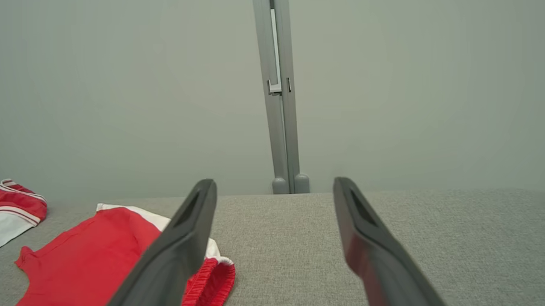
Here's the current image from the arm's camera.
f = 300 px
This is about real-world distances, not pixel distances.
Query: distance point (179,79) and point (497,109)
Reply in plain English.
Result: The actual distance between point (179,79) and point (497,109) is close to 65.1 centimeters.
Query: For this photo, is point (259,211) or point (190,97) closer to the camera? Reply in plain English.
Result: Of the two, point (259,211) and point (190,97), the one nearest the camera is point (259,211).
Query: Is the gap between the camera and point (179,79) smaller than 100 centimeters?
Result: yes
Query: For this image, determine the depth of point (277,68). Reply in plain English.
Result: Point (277,68) is at a depth of 60.4 centimeters.
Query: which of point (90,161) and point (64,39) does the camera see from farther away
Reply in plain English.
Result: Of point (90,161) and point (64,39), the one farther from the camera is point (90,161).
